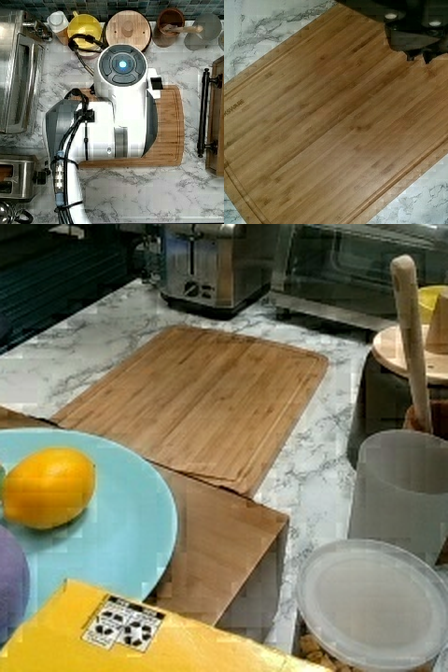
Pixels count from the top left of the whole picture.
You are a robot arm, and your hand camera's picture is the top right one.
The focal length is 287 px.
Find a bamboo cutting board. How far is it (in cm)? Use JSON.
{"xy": [349, 121], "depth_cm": 43.1}
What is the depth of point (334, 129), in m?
0.43
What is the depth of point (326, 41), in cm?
46.0
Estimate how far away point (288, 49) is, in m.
0.46
